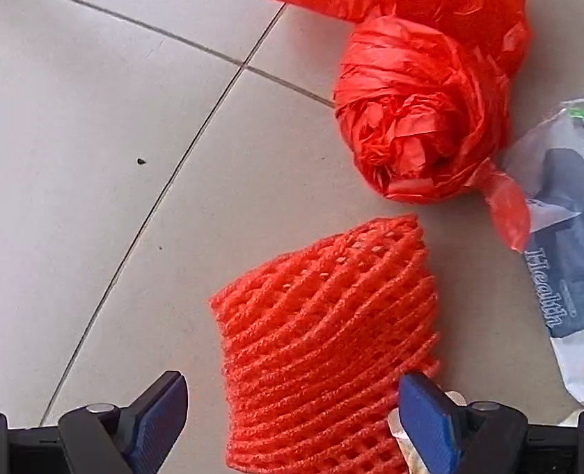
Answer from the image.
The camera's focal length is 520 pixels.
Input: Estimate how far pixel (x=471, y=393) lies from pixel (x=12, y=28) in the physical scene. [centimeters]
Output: approx 31.1 cm
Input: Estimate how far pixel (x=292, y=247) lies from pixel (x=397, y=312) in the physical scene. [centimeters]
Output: approx 5.3 cm
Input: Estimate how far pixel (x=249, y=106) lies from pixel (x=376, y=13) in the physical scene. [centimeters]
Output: approx 7.2 cm
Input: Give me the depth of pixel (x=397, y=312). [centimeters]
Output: Somewhere near 19.4 cm.
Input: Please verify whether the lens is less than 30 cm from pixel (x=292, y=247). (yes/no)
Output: Yes
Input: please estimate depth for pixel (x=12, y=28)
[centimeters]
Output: It's about 26.0 cm away.
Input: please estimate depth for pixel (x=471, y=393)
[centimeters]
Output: It's about 20.0 cm away.
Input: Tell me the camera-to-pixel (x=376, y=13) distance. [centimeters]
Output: It's 19.7 cm away.
